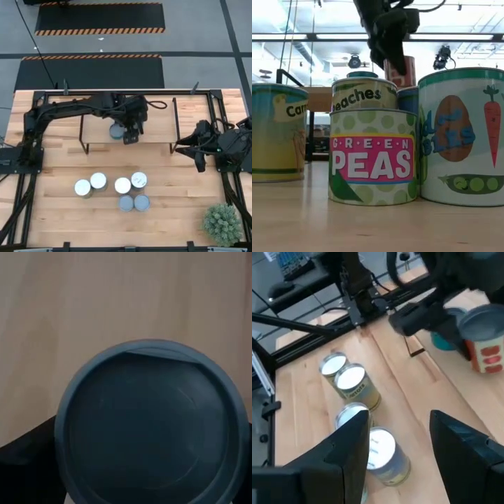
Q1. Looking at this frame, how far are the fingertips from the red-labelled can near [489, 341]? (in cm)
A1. 18.8 cm

